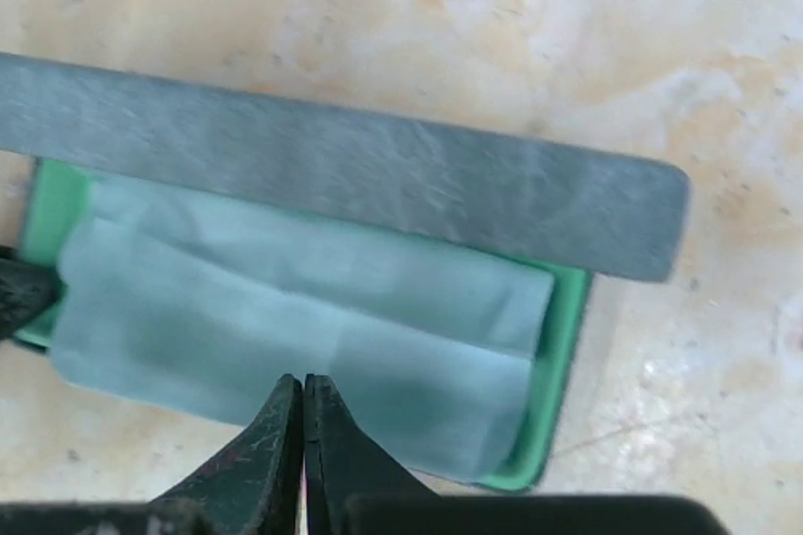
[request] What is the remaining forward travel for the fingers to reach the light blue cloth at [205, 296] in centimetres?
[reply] 3.9 centimeters
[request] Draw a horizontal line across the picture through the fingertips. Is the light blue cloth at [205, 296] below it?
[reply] No
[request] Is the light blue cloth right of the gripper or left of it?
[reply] Left
